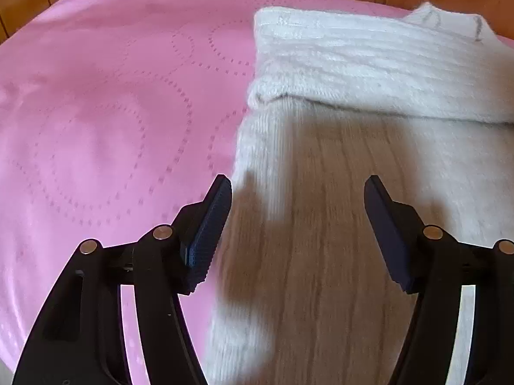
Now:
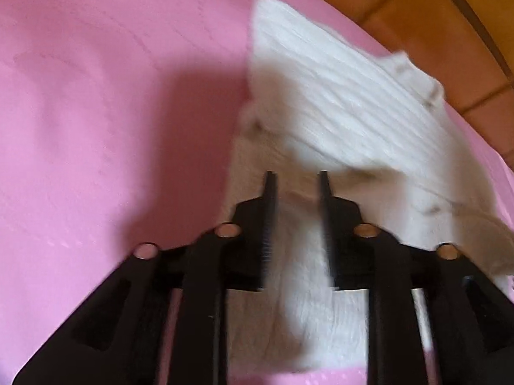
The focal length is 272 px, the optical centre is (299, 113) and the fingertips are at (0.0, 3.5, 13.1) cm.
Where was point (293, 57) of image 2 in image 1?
[293, 42]
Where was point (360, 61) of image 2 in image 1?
[368, 21]
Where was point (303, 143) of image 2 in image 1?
[303, 100]
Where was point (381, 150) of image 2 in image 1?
[405, 84]
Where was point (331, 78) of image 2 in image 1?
[335, 44]
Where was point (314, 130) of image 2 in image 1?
[314, 86]
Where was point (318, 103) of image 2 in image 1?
[317, 64]
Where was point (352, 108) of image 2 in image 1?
[361, 59]
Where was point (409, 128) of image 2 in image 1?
[442, 59]
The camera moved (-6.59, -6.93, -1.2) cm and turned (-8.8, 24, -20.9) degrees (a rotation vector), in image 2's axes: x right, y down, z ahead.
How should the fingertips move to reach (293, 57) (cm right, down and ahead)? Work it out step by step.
In image 1: (293, 42)
Lens distortion: small
Corrected for the turn = (293, 42) rotated by (8.8, -24, 20.9) degrees = (209, -32)
Disparity in y = -32 - 57 = -89 px
Pixels from centre = -32 - 113 = -145 px
Depth = (focal length * move down - pixels from centre * move ahead) / disparity = (272 * (-6.93) - (-145) * (-1.2)) / (-89) = (-1884.96 - 174) / (-89) = -2058.96 / (-89) = 23.1 cm
Right of the camera = (x - centre x) * depth / focal length = (293 - 299) * 23.1 / 272 = -0.5 cm
Down from the camera = (y - centre y) * depth / focal length = (57 - 113) * 23.1 / 272 = -4.8 cm
From the fingertips = (right, down, depth) - fingertips = (-0.5, -4.8, 23.1) - (0.0, 3.5, 13.1) = (-0.5, -8.3, 10.0) cm
Would closing now pinch that exact spot? no
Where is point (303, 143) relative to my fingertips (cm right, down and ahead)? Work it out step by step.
In image 1: (303, 100)
Lens distortion: small
Corrected for the turn = (303, 100) rotated by (8.8, -24, 20.9) degrees = (197, 35)
Disparity in y = 35 - 143 = -108 px
Pixels from centre = 35 - 113 = -78 px
Depth = (focal length * move down - pixels from centre * move ahead) / disparity = (272 * (-6.93) - (-78) * (-1.2)) / (-108) = (-1884.96 - 93.6) / (-108) = -1978.56 / (-108) = 18.3 cm
Right of the camera = (x - centre x) * depth / focal length = (303 - 299) * 18.3 / 272 = 0.3 cm
Down from the camera = (y - centre y) * depth / focal length = (143 - 113) * 18.3 / 272 = 2.0 cm
From the fingertips = (right, down, depth) - fingertips = (0.3, 2.0, 18.3) - (0.0, 3.5, 13.1) = (0.3, -1.5, 5.2) cm
Would closing now pinch that exact spot? no
